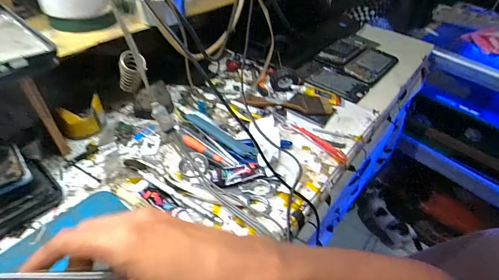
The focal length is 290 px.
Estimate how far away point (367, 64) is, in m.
0.648
